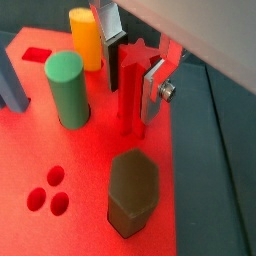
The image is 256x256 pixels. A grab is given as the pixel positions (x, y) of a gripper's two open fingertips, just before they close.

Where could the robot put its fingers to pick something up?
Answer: [[42, 105], [97, 90]]

